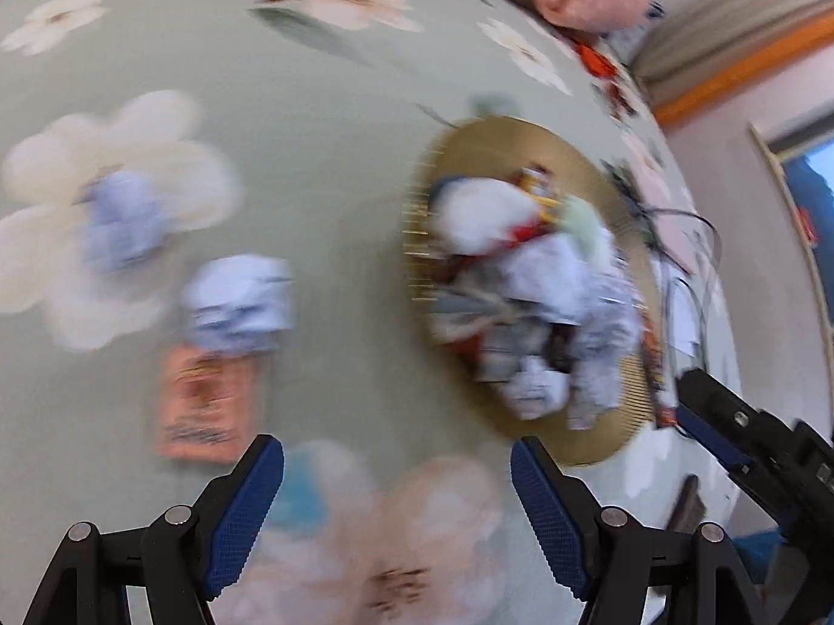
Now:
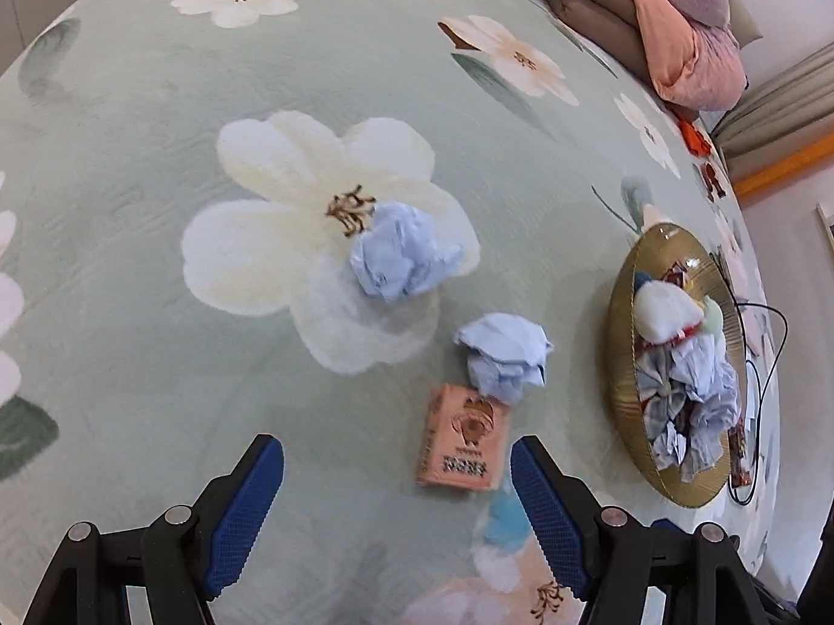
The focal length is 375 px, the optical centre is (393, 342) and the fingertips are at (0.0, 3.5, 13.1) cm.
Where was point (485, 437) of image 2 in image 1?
[222, 399]
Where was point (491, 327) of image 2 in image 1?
[205, 274]
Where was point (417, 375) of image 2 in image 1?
[157, 341]
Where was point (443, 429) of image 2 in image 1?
[167, 396]
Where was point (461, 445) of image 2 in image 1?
[187, 411]
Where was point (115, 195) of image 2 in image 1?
out of view
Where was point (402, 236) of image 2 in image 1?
[102, 202]
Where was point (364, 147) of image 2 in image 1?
[124, 126]
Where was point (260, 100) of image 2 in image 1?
[48, 114]
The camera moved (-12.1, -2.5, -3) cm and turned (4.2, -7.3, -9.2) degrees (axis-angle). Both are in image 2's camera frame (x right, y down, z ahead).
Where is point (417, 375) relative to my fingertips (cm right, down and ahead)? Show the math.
Match in image 1: (157, 341)
Lens distortion: too large to triangulate
Depth ≈ 22.4 cm
Right of the camera = (x - centre x) · depth / focal length = (417 - 393) · 22.4 / 375 = 1.4 cm
Down from the camera = (y - centre y) · depth / focal length = (375 - 342) · 22.4 / 375 = 2.0 cm
From the fingertips = (right, down, depth) - fingertips = (1.4, 2.0, 22.4) - (0.0, 3.5, 13.1) = (1.4, -1.5, 9.3) cm
Between the fingers? no
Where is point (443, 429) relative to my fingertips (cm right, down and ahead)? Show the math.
Match in image 1: (167, 396)
Lens distortion: too large to triangulate
Depth ≈ 20.1 cm
Right of the camera = (x - centre x) · depth / focal length = (443 - 393) · 20.1 / 375 = 2.7 cm
Down from the camera = (y - centre y) · depth / focal length = (429 - 342) · 20.1 / 375 = 4.7 cm
From the fingertips = (right, down, depth) - fingertips = (2.7, 4.7, 20.1) - (0.0, 3.5, 13.1) = (2.7, 1.2, 7.0) cm
Between the fingers? no
